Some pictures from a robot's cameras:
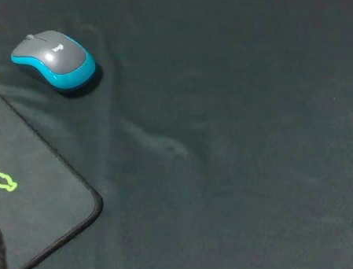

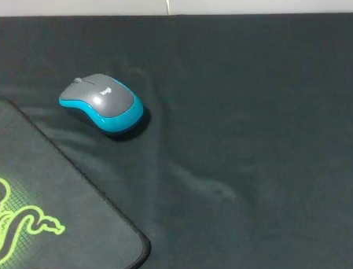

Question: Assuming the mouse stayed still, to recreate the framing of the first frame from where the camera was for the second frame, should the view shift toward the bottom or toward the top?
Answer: toward the bottom

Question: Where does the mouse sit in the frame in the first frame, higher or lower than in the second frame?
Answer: higher

